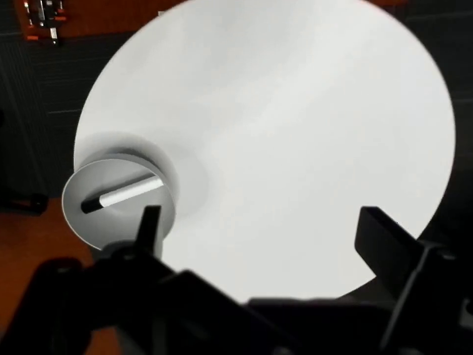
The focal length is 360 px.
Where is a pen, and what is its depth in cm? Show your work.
Location: (124, 193)
Endpoints: (81, 208), (160, 180)
Span in pixels = sqrt((160 - 81)^2 + (208 - 180)^2) = 84 px
True span: about 13.8 cm
Depth = focal length * true span / span in pixels = 360 * 13.8 / 84 = 59.1 cm
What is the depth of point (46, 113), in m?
1.35
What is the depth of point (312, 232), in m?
0.64
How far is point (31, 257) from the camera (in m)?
1.71
